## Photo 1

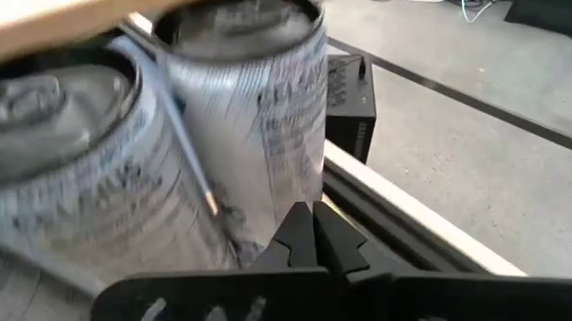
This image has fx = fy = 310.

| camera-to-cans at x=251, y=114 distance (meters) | 0.090 |
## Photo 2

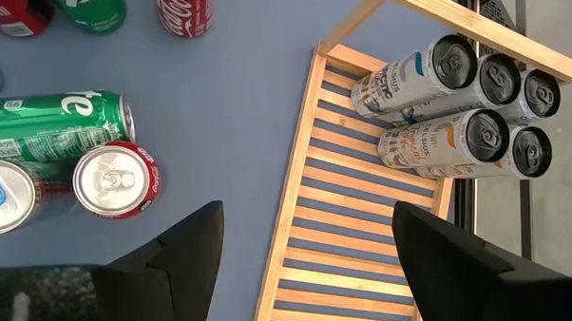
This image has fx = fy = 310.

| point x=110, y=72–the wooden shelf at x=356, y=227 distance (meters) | 0.362 |
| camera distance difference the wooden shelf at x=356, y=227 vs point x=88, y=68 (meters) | 0.089 |
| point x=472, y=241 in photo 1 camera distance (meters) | 0.204 |
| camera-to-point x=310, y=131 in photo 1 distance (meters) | 0.110 |
